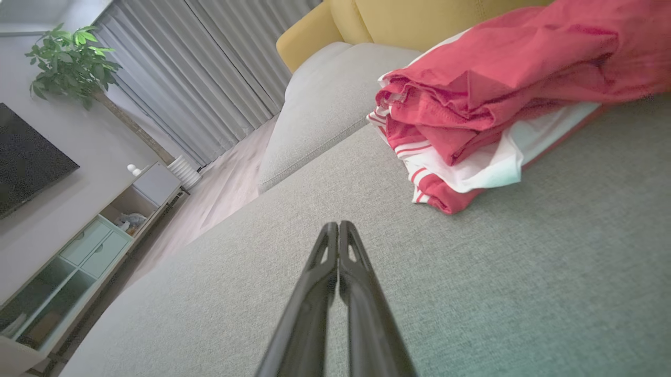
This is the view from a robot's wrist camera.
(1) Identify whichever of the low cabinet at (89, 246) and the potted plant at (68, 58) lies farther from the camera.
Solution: The potted plant.
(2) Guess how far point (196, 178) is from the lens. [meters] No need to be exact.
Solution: Roughly 3.16 m.
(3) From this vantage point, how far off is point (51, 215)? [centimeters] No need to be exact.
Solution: Roughly 195 cm.
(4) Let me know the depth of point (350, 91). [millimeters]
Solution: Roughly 653 mm.
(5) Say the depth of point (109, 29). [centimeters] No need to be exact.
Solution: Roughly 283 cm.
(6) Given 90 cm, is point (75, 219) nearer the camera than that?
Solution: Nope.
